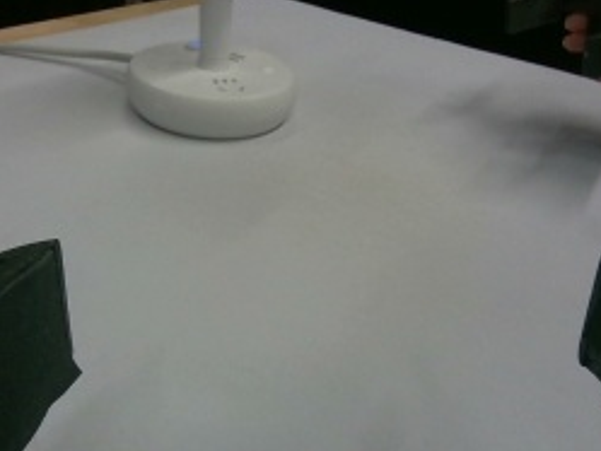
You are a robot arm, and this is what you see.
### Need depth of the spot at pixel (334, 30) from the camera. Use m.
around 0.591 m

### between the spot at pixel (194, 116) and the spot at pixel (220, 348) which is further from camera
the spot at pixel (194, 116)

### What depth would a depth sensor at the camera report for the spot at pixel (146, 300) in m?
around 0.214 m

